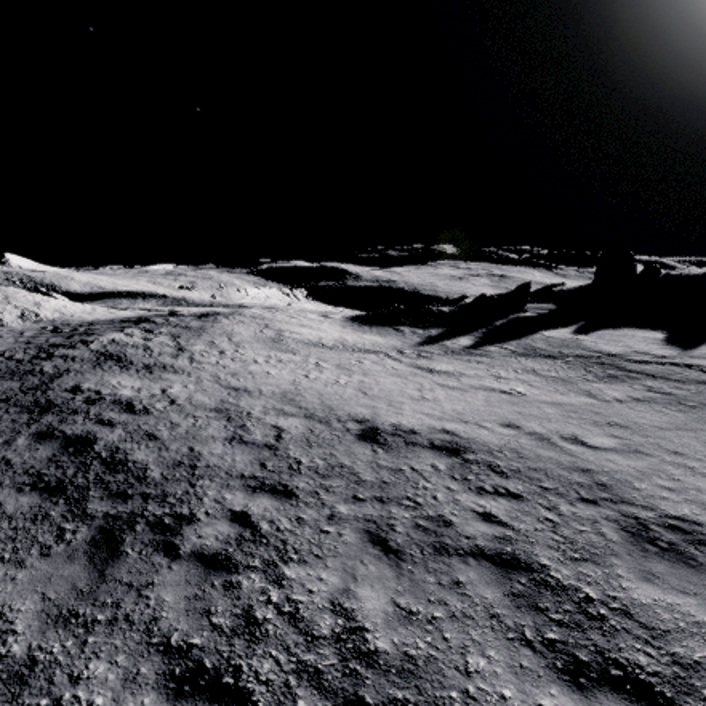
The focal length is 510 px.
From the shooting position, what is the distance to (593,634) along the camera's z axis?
6.09 m

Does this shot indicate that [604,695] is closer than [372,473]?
Yes

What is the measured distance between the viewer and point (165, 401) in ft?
47.3

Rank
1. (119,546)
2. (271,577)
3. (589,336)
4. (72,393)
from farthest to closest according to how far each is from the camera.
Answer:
(589,336) → (72,393) → (119,546) → (271,577)

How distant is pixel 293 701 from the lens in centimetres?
532

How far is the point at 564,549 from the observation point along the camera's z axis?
25.4 ft

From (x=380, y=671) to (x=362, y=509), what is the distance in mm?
3331

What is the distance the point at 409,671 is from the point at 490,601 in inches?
62.0

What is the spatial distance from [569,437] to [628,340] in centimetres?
1785

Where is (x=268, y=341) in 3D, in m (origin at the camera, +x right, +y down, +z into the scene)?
(-3.80, -0.51, 23.02)

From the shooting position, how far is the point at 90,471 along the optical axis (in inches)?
396

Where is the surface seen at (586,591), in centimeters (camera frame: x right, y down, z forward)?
(307, 312, 681)

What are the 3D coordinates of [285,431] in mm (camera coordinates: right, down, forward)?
(-1602, 1868, 12349)

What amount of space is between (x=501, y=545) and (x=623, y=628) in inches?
76.8

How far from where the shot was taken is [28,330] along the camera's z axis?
2859 cm

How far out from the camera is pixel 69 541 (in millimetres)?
7896

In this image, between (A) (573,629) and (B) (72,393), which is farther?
(B) (72,393)

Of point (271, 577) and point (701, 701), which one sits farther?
point (271, 577)

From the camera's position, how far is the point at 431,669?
18.5 feet

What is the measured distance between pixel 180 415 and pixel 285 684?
879 cm

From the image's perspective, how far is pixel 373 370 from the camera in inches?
761

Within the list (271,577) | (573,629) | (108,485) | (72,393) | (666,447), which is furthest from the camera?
(72,393)

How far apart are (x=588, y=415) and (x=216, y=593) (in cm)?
1137
